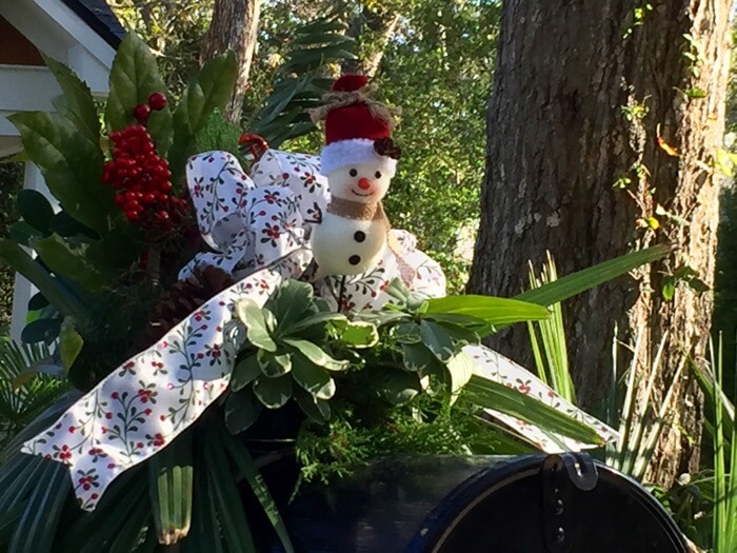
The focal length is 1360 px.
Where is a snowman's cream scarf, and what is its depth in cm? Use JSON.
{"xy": [357, 210], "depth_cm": 117.1}
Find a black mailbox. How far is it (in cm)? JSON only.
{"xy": [481, 510], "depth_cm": 109.5}
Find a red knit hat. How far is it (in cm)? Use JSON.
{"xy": [354, 127], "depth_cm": 117.5}
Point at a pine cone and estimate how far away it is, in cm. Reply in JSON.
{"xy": [184, 300], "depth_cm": 117.1}
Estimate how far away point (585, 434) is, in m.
1.186
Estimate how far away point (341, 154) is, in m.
1.170
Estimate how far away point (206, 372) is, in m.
1.106
